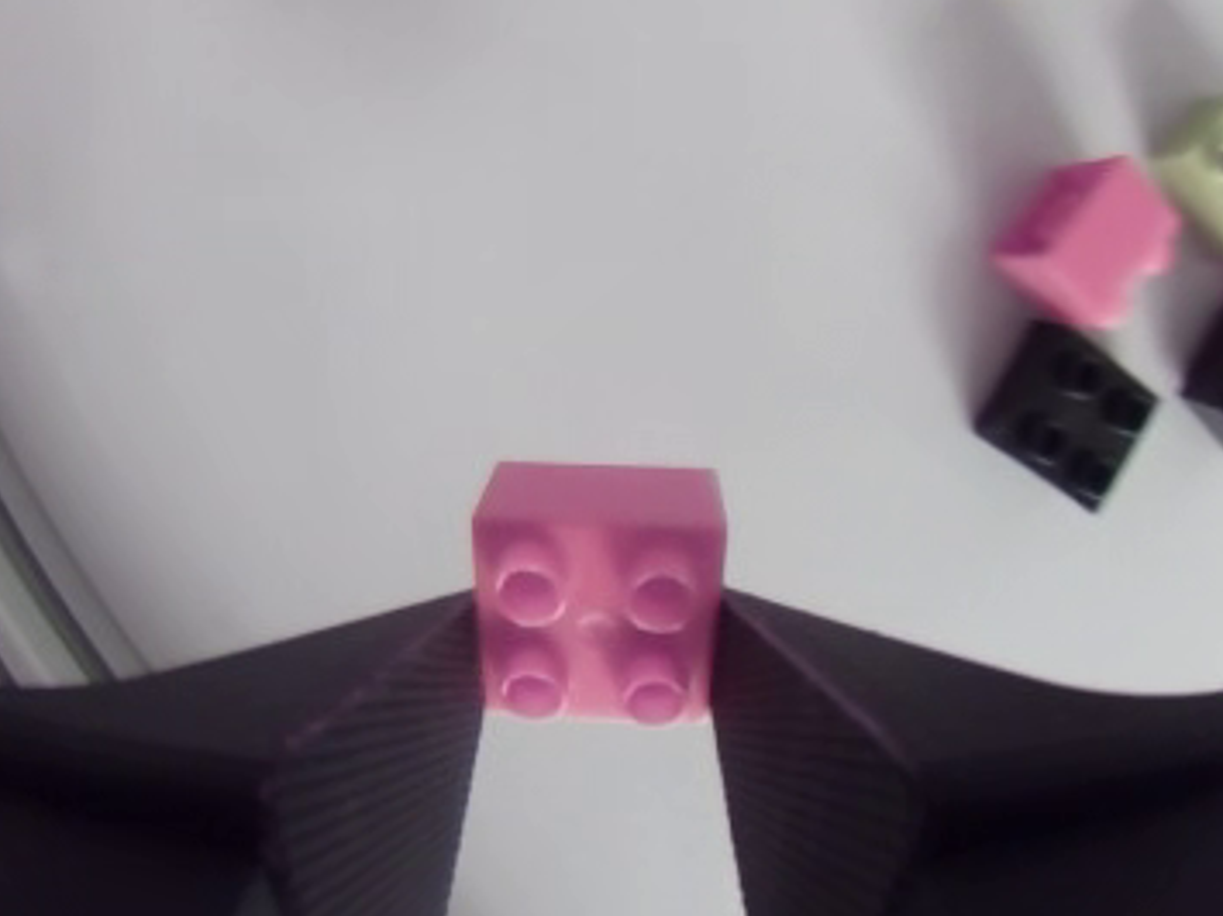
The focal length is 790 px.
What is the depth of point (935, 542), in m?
0.175
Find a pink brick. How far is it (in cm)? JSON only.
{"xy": [604, 590], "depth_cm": 9.4}
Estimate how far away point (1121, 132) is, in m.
0.153
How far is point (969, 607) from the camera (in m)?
0.176
